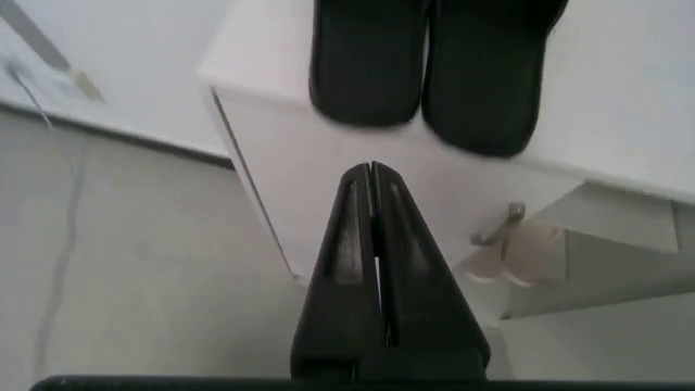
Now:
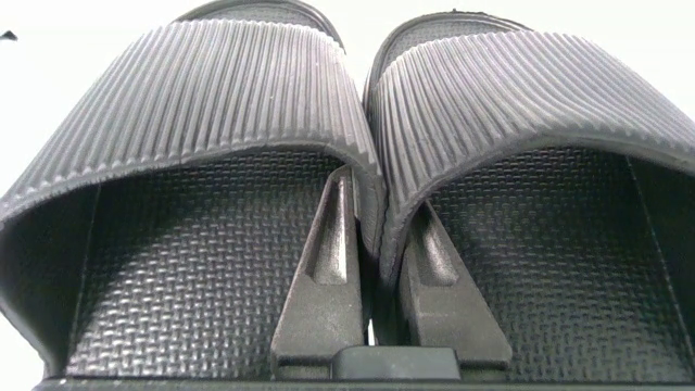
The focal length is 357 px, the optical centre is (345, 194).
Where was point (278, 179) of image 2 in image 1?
out of view
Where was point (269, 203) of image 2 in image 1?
out of view
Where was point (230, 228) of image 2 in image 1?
out of view
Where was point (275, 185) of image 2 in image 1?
out of view
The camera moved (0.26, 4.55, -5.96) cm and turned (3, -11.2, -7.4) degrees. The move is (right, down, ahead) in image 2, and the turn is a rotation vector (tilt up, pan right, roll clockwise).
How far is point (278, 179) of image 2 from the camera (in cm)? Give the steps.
Match in image 1: out of view, so can't triangulate
Estimated depth ~ 11.5 cm
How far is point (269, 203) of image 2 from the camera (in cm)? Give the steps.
Match in image 1: out of view, so can't triangulate
Estimated depth ~ 11.1 cm
